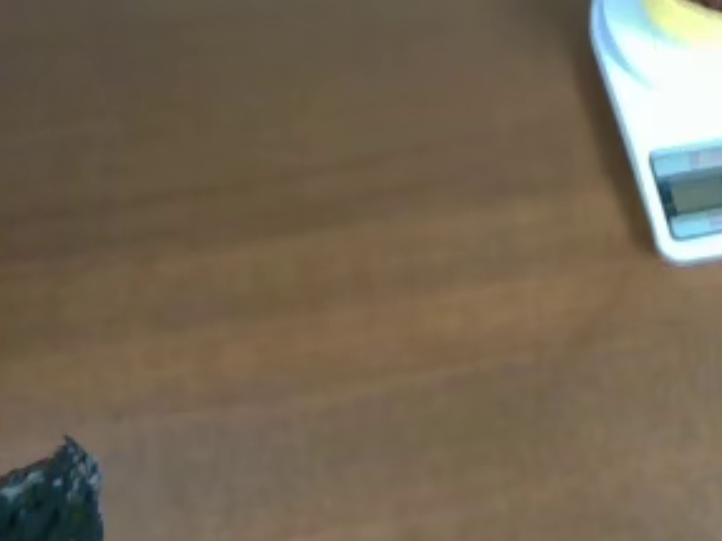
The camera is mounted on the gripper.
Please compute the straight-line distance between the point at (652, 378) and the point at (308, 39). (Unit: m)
0.297m
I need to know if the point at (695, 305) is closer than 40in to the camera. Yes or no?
yes
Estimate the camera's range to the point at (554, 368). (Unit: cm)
41.6cm
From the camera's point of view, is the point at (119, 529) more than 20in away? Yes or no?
no
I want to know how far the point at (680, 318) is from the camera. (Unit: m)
0.418m
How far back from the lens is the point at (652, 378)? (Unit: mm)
407mm
